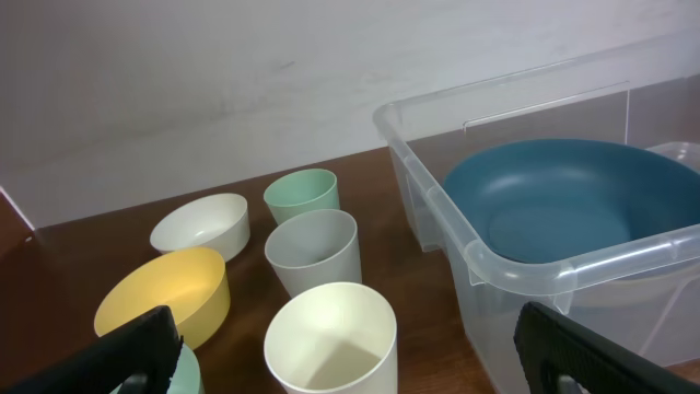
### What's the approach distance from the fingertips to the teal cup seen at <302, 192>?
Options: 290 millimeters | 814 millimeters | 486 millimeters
290 millimeters

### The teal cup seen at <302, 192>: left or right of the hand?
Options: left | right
left

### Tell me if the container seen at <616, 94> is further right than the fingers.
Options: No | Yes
Yes

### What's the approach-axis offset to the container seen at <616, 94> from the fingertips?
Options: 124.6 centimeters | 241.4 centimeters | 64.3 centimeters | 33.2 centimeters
33.2 centimeters

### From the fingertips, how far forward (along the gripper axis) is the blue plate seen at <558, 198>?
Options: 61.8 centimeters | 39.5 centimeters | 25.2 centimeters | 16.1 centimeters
25.2 centimeters

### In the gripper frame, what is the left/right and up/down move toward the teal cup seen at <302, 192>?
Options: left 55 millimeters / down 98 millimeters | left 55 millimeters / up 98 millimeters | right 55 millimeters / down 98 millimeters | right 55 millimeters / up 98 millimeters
left 55 millimeters / down 98 millimeters

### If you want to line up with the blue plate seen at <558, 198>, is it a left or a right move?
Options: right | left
right

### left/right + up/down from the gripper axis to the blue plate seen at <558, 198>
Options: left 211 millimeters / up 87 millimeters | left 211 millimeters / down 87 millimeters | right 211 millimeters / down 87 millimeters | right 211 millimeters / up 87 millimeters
right 211 millimeters / down 87 millimeters

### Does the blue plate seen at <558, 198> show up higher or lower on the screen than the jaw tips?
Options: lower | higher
higher

